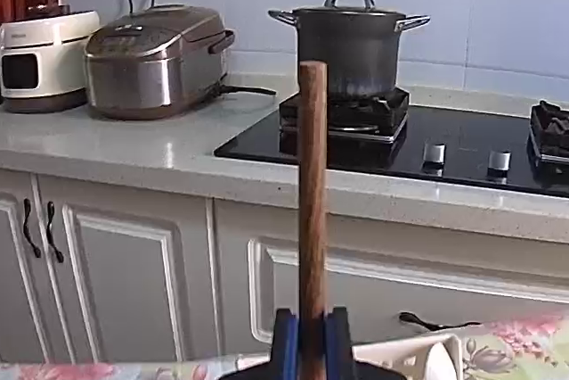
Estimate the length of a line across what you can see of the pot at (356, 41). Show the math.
Actual span ~ 24.5 cm
Edges: (275, 9), (396, 65)
Span in pixels = sqrt((396 - 275)**2 + (65 - 9)**2) = 133 px
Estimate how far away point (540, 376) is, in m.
0.525
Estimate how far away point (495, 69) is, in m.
1.203
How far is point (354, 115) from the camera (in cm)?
96.1
